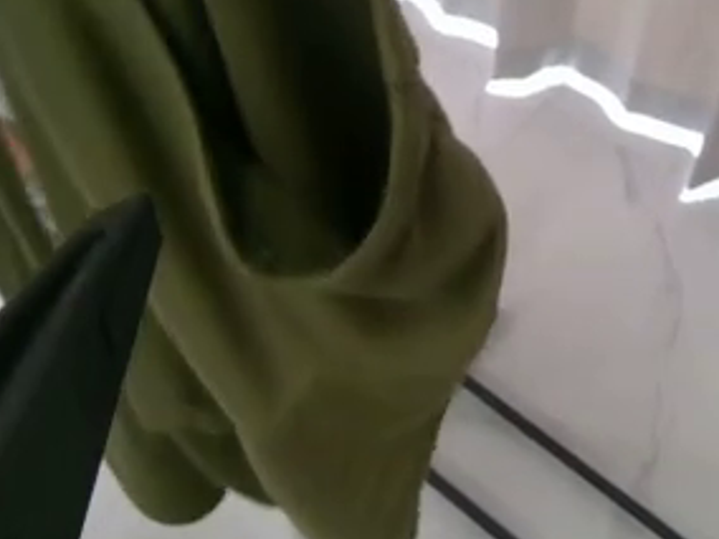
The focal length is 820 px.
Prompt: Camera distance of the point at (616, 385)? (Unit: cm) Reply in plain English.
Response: The point at (616, 385) lies at roughly 118.6 cm from the camera.

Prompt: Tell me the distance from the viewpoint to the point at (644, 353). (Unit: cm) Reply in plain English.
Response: The z-distance from the camera to the point at (644, 353) is 121.1 cm.

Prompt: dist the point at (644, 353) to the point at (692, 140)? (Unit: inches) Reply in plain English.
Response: The point at (692, 140) lies at a distance from the point at (644, 353) of about 15.3 in.

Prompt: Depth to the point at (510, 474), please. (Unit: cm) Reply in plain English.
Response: From the lens, the point at (510, 474) is about 110.5 cm away.

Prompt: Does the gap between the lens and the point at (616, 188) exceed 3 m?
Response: no

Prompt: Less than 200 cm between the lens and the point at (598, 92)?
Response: yes

